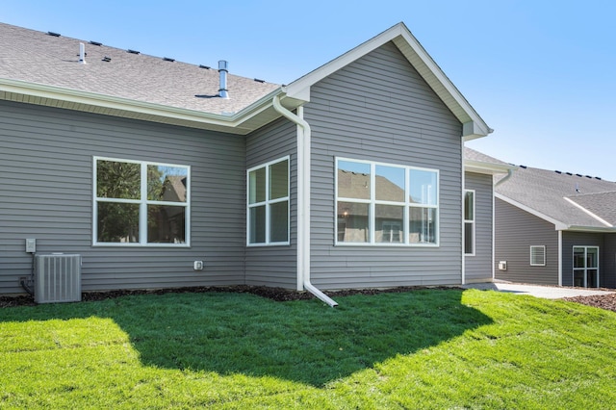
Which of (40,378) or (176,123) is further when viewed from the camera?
(176,123)

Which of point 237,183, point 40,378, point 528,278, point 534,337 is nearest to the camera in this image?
point 40,378

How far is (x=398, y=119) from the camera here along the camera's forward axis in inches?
352

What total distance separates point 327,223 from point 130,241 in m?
3.43

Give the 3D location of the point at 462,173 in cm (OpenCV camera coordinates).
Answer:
(313, -63, 971)

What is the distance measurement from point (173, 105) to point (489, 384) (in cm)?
667

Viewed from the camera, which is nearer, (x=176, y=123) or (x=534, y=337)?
(x=534, y=337)

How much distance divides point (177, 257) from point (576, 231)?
1563 cm

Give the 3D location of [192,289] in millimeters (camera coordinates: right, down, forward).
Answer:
(-2058, 1507, 8586)

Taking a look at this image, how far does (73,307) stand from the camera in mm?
6387

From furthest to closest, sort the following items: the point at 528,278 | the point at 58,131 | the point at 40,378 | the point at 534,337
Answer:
the point at 528,278 > the point at 58,131 > the point at 534,337 > the point at 40,378

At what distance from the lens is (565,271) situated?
17406 mm

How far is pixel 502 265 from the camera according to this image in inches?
736

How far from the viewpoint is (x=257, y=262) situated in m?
8.89

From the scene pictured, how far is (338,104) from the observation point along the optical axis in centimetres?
820

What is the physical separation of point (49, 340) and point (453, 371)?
157 inches

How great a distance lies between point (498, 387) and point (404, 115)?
5.64 metres

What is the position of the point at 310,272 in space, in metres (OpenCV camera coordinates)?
(0.04, 1.08, 7.64)

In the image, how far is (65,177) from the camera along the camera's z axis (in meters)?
7.75

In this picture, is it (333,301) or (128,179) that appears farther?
(128,179)

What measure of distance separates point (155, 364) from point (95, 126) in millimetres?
5185

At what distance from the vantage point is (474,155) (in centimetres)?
1259

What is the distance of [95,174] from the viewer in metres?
7.99
